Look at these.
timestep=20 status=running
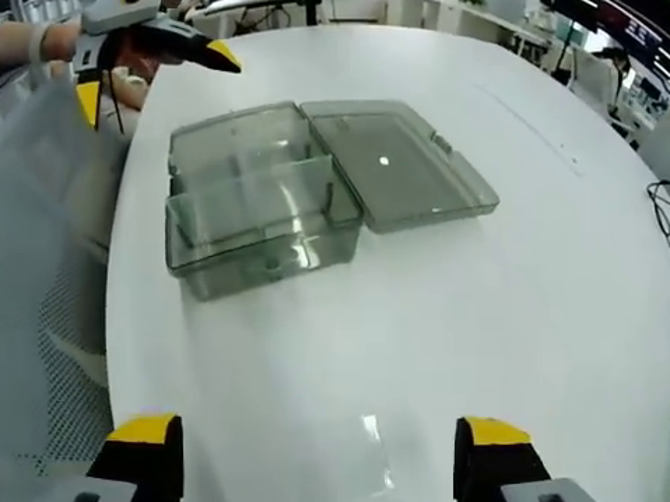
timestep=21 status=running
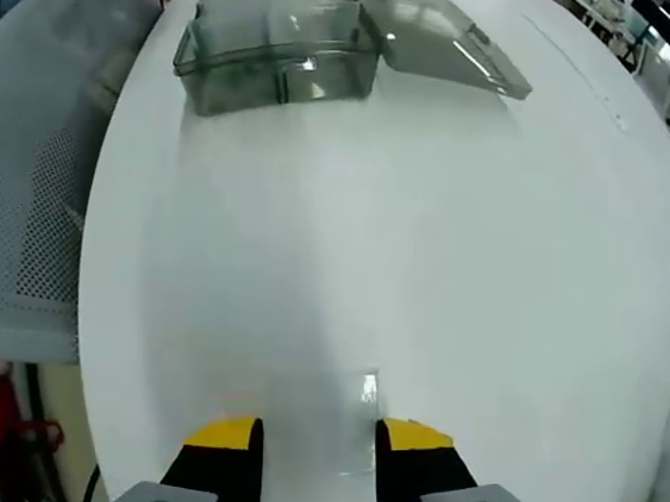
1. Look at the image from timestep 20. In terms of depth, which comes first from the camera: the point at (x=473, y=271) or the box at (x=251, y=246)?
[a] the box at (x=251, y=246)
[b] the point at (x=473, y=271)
[a] the box at (x=251, y=246)
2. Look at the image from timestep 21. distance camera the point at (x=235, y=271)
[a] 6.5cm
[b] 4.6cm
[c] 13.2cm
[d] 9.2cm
[c] 13.2cm
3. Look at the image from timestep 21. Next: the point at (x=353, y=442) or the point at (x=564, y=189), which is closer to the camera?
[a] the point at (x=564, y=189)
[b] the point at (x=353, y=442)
[b] the point at (x=353, y=442)
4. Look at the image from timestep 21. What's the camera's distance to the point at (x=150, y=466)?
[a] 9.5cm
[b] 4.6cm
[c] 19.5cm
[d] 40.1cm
[a] 9.5cm
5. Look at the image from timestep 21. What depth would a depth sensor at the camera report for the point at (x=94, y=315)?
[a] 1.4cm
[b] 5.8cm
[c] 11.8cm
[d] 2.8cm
[c] 11.8cm
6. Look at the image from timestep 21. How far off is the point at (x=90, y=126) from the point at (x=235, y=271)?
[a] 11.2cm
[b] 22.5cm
[b] 22.5cm
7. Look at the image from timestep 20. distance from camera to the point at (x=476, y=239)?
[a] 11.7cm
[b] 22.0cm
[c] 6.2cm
[b] 22.0cm
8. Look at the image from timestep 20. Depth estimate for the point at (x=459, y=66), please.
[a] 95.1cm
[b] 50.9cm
[b] 50.9cm
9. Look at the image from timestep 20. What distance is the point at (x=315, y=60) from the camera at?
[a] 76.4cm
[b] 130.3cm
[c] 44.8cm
[c] 44.8cm
